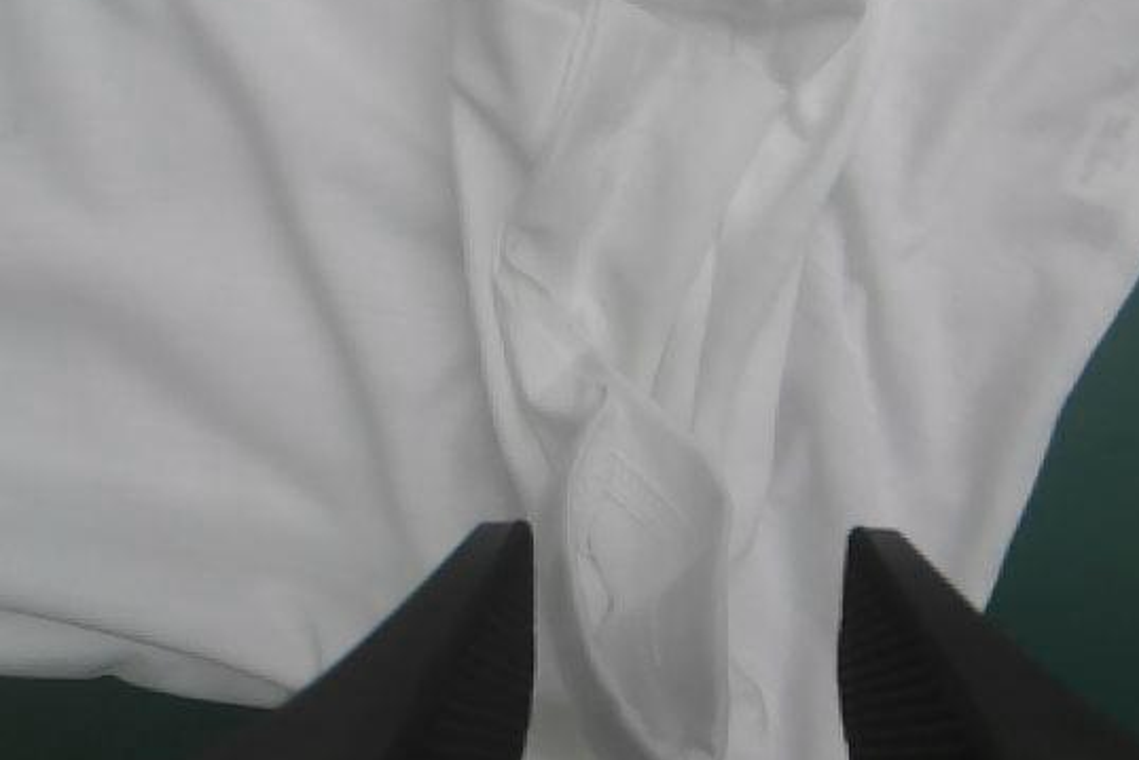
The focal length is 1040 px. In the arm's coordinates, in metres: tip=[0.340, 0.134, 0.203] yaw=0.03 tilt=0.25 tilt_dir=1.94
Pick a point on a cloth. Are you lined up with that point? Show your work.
Cloth: pixel (684, 216)
Where the gripper would land: (721, 411)
Error right in the picture ≈ -0.010 m
Error up in the picture ≈ 0.042 m
Picture right, in the arm's axes = (cos(yaw), sin(yaw)) = (cos(0.03), sin(0.03)) = (1.000, 0.030)
Picture up, in the arm's axes = (-sin(yaw), cos(yaw)) = (-0.030, 1.000)
Move = error right × picture right + error up × picture up = -0.010 × (1.000, 0.030) + 0.042 × (-0.030, 1.000) = (-0.011, 0.042) m
New position = tip + move = (0.340, 0.134) + (-0.011, 0.042) = (0.329, 0.176) m
Distance to move = √((-0.011)² + 0.042²) = 0.043 m
Lined up (within 0.02 m)? 0.043 ≥ 0.02, so no
